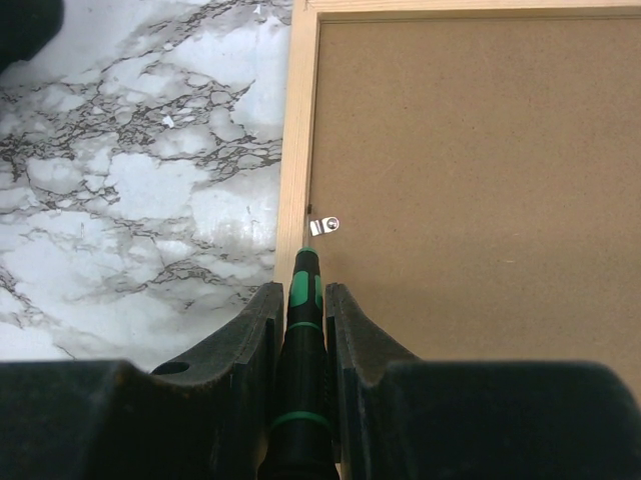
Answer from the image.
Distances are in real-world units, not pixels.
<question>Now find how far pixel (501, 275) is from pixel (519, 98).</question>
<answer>Around 0.093 metres</answer>
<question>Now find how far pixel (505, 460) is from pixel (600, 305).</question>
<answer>Around 0.208 metres</answer>
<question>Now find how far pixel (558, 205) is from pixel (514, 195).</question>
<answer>Around 0.022 metres</answer>
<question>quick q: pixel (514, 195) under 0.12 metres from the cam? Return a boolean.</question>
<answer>False</answer>
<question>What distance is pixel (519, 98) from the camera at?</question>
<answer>Around 0.203 metres</answer>
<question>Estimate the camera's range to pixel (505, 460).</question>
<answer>Around 0.029 metres</answer>
